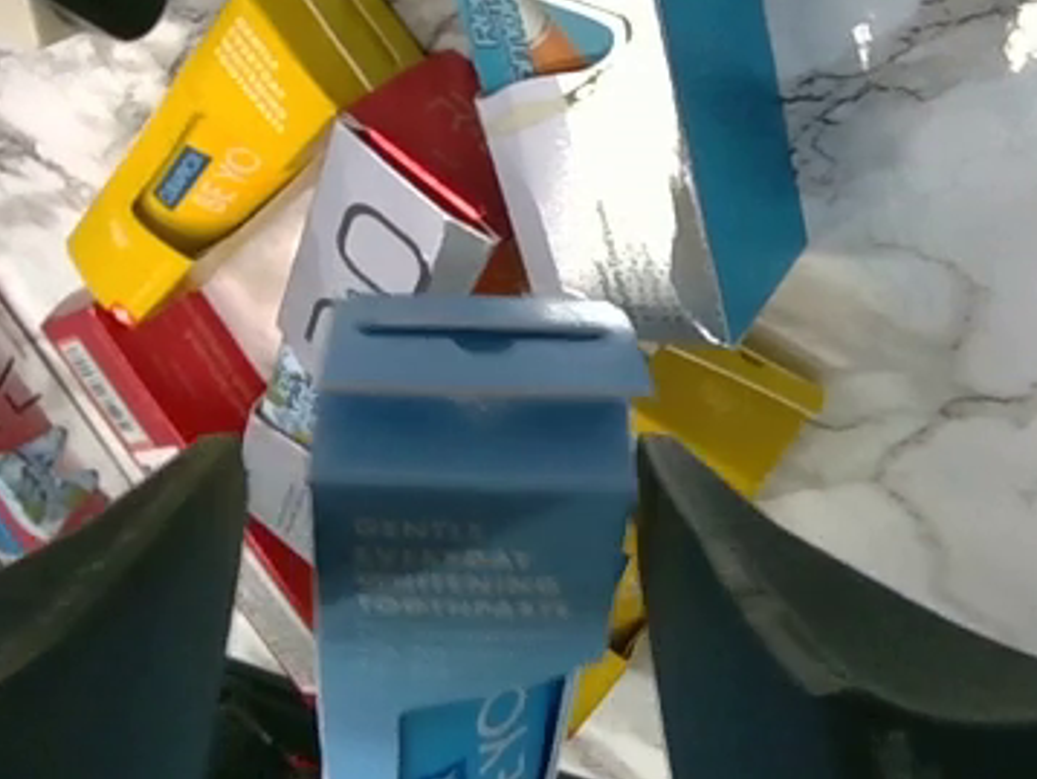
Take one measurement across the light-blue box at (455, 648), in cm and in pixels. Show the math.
Actual size ≈ 3.4 cm
Edges: (316, 636), (590, 661)
Size in pixels = sqrt((590 - 316)^2 + (661 - 636)^2) = 275 px
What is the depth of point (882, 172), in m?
0.23
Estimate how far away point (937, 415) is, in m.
0.25
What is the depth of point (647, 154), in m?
0.21
